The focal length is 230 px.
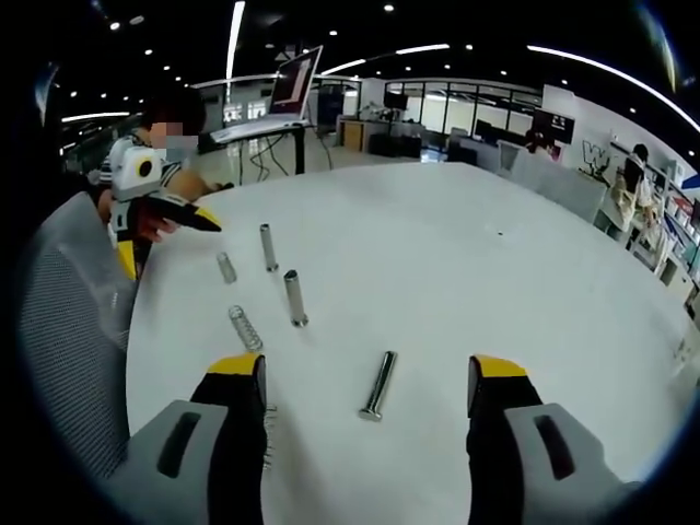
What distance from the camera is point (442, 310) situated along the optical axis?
0.228 meters

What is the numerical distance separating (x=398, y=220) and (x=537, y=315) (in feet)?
0.895

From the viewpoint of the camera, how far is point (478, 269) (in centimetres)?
29.1

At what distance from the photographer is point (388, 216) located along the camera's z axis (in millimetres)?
413

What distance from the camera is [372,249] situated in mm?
318

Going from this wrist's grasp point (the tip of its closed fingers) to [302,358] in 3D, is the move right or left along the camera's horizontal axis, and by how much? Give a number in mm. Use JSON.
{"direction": "left", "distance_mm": 51}

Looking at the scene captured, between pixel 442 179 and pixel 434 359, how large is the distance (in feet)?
2.036

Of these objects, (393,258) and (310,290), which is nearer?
(310,290)

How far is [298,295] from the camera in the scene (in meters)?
0.186

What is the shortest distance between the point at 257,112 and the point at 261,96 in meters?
0.412

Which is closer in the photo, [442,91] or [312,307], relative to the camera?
[312,307]

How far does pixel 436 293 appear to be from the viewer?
250 mm

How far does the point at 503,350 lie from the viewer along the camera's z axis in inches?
7.16

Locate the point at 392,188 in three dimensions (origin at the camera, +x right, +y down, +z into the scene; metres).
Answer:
(0.082, -0.175, 0.549)

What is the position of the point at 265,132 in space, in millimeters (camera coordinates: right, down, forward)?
(-249, -339, 517)

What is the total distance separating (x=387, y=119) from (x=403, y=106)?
0.549 meters

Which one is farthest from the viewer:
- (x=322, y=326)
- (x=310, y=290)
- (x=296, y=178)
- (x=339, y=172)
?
(x=339, y=172)

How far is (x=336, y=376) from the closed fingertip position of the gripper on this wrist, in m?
0.054

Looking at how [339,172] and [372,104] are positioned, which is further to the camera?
[372,104]

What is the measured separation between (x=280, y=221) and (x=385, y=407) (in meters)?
0.329

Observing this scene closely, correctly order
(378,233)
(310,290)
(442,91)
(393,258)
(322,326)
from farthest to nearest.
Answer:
(442,91)
(378,233)
(393,258)
(310,290)
(322,326)

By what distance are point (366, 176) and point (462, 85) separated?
219.77 inches

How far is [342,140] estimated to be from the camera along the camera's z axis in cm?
475.9

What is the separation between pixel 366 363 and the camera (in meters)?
0.177

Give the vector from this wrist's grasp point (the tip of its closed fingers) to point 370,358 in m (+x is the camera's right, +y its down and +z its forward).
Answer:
(0.006, 0.020, 0.055)

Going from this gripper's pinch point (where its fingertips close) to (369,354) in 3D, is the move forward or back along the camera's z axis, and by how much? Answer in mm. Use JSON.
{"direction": "forward", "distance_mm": 58}

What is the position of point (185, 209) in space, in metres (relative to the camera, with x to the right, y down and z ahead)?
(-0.241, -0.070, 0.251)
